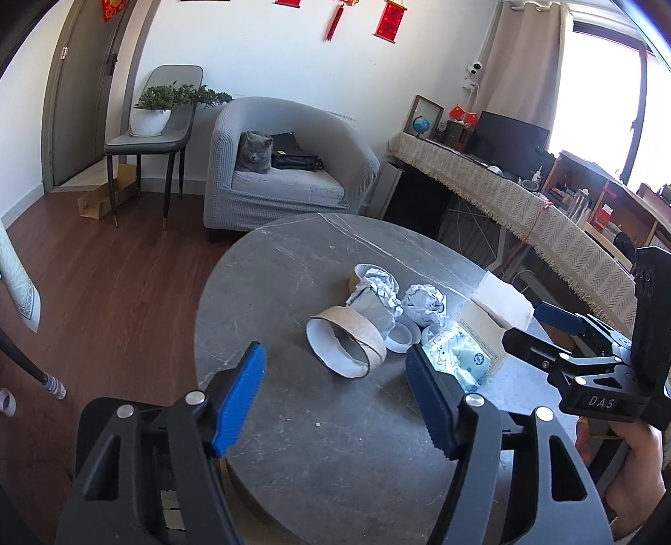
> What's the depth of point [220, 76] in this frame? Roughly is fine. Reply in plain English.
Looks like 106 centimetres.
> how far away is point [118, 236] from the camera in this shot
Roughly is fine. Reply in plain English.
Around 92 centimetres.
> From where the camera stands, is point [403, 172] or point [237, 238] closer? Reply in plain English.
Point [237, 238], it seems.
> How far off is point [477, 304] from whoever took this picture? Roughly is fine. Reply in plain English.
That's 24 centimetres.
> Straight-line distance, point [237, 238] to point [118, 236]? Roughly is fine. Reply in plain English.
Close to 63 centimetres.
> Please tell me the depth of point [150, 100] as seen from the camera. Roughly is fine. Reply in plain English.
72 centimetres.
